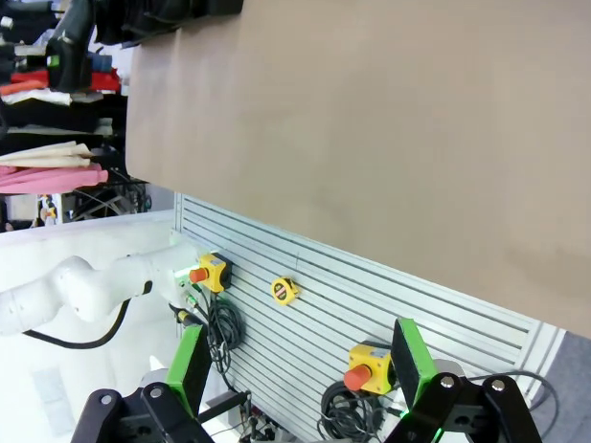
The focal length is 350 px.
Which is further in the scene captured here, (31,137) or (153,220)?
(153,220)

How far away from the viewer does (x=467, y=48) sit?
32.5cm

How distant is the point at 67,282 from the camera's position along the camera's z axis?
71.2 centimetres

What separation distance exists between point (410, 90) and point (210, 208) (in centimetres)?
67.0

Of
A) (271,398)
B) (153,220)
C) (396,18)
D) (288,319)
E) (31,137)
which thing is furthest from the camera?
(153,220)

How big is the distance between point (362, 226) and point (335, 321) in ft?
0.99

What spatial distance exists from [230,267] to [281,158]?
0.44 meters

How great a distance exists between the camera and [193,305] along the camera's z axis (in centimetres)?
95.3

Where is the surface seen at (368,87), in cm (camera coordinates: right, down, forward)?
(9.4, -17.4, 42.1)

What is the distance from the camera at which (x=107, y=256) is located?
71.06 inches

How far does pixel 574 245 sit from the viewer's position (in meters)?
0.28

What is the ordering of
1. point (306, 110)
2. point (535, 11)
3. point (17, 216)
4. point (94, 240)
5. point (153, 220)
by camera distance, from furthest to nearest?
point (17, 216) → point (153, 220) → point (94, 240) → point (306, 110) → point (535, 11)

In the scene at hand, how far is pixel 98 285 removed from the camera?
0.74 m

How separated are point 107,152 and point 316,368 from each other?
5.512 feet

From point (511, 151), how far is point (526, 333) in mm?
298

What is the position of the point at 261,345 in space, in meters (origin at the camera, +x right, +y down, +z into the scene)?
(-0.087, 0.322, 0.858)

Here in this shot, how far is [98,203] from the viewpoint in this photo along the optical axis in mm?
3285

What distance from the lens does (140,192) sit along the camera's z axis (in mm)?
3023

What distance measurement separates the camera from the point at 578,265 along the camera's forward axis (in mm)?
277

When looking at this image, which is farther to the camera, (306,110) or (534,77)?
(306,110)

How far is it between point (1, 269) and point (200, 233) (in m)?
1.32

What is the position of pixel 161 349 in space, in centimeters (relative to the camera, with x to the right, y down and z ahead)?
(-87.1, 82.9, 203.3)

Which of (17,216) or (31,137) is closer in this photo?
(31,137)
